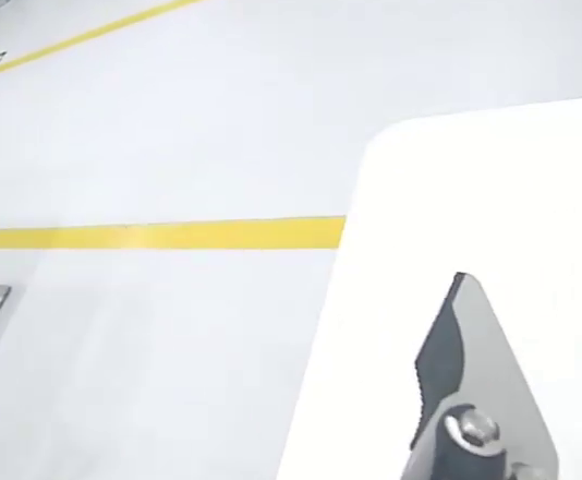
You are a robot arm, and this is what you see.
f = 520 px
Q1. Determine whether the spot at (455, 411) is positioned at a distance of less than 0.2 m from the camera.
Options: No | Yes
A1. Yes

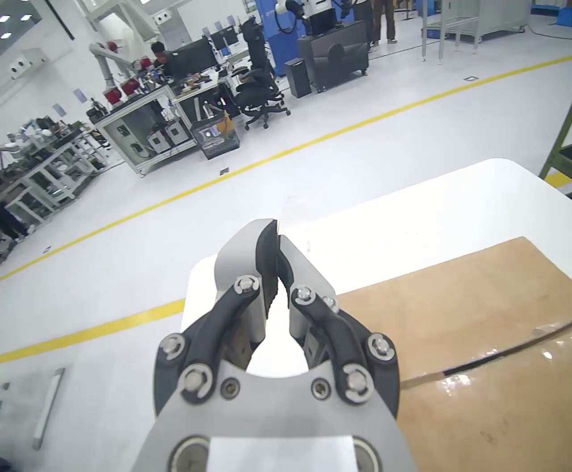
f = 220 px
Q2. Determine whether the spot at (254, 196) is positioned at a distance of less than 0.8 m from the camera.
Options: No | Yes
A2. No

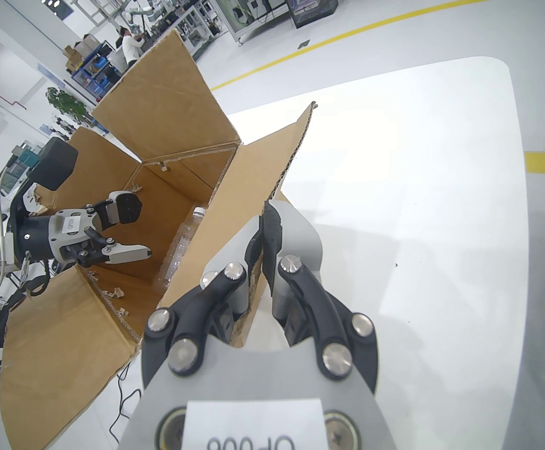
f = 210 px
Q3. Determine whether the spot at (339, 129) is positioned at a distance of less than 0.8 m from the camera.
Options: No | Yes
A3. Yes

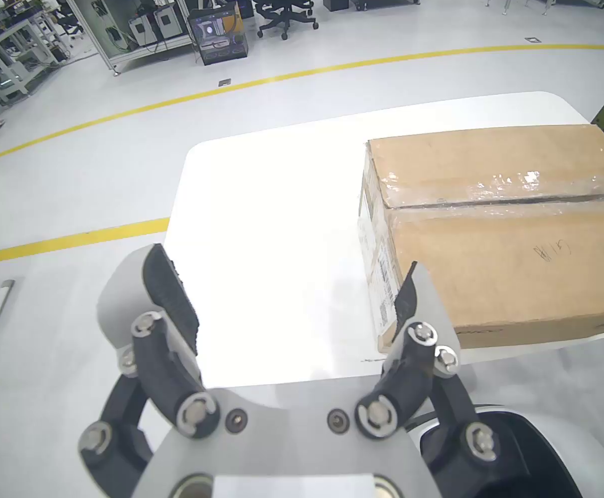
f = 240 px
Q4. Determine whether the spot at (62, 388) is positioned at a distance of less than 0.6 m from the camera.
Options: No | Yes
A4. No

